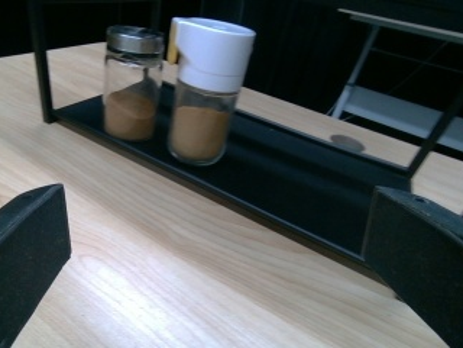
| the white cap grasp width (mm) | 66 |
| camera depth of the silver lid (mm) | 288 |
